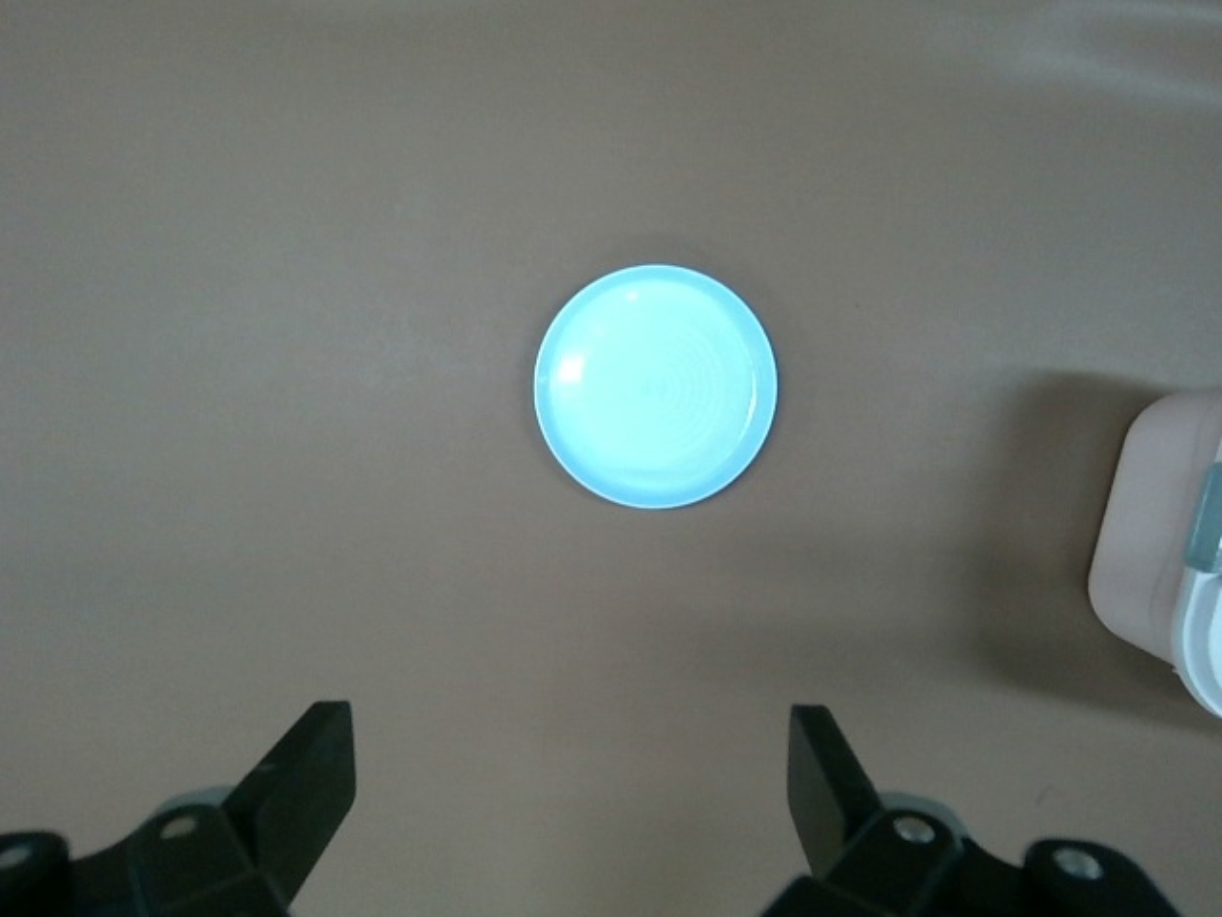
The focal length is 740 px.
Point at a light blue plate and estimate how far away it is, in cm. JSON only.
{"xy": [653, 388], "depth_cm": 57.8}
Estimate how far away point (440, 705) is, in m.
0.600
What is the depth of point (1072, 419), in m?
0.577
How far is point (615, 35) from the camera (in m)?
0.570
